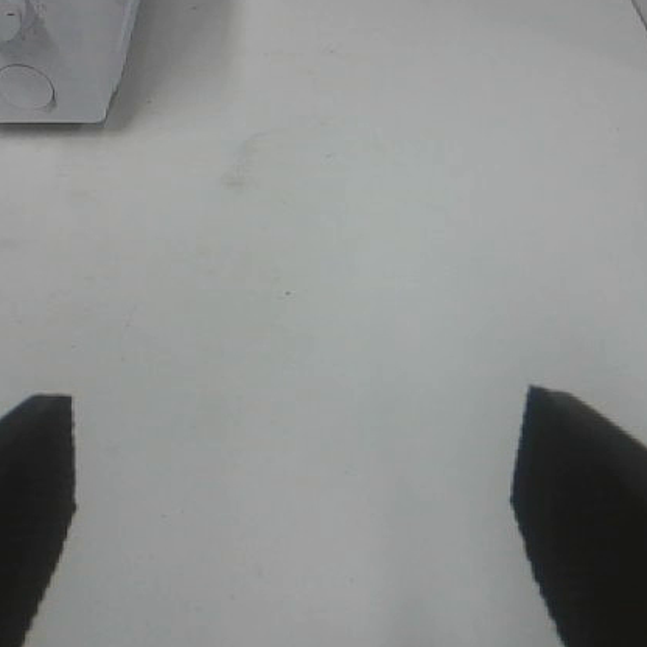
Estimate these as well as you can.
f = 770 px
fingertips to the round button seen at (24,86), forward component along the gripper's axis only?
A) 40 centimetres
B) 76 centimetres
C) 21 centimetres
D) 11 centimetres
A
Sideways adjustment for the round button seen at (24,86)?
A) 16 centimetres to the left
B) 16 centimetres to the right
A
